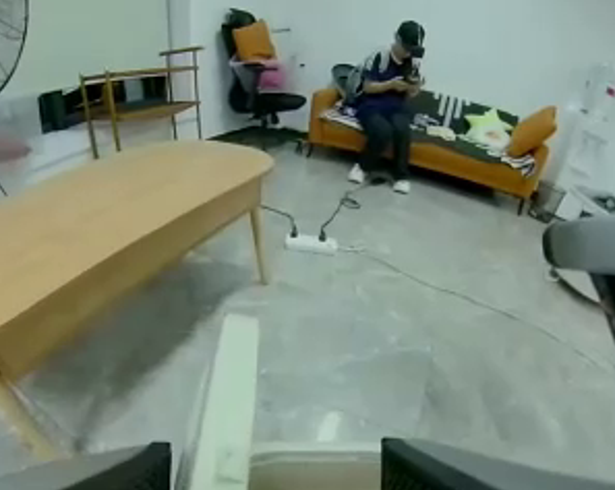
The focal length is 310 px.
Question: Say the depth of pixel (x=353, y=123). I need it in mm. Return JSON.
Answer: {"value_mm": 2242}

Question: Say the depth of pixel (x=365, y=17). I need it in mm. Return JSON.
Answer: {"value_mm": 2358}

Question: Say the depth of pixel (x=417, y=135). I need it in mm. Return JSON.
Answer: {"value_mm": 2143}

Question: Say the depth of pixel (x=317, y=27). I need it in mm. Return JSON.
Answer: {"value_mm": 2493}

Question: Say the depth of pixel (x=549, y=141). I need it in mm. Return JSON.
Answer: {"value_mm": 2215}

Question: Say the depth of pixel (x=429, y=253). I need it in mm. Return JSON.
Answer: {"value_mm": 1463}

